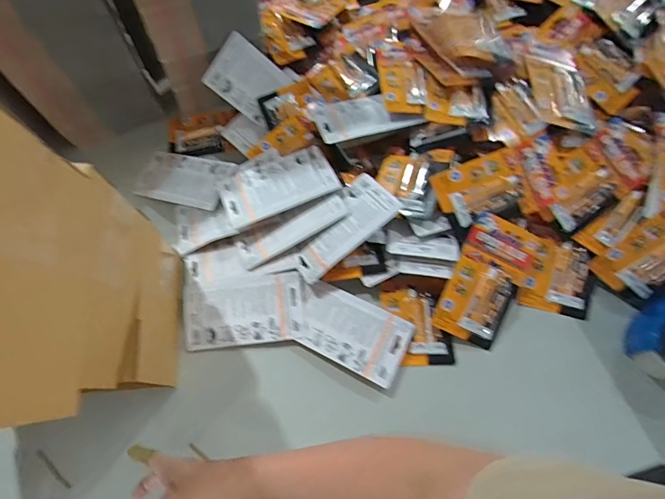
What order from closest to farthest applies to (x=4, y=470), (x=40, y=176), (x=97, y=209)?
(x=40, y=176), (x=97, y=209), (x=4, y=470)

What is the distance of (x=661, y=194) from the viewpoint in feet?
2.138

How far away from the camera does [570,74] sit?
0.691m

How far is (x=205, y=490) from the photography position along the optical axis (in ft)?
1.340

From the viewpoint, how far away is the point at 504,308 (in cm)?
62.4

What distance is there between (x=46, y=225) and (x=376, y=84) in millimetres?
602

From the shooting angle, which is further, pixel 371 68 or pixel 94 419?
pixel 371 68

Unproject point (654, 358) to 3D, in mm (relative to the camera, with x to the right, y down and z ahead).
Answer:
(465, 159, 608)

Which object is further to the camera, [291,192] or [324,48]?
[324,48]

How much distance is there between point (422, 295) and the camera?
650 millimetres

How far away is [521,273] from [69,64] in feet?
2.686

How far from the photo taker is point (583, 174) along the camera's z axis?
657mm

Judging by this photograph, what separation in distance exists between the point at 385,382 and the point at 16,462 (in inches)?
22.31

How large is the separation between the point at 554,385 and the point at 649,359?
0.440ft

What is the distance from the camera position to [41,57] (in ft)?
1.870

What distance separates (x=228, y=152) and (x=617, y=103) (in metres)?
0.701

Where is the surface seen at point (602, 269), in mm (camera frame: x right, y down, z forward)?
(429, 32, 661)

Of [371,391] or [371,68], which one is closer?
[371,391]

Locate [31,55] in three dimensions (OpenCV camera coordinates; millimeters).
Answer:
(-480, -309, 563)

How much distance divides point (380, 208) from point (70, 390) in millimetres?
485

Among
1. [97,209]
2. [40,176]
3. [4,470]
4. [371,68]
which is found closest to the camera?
[40,176]

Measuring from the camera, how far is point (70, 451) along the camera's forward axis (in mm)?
543

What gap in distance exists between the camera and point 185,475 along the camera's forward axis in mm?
414
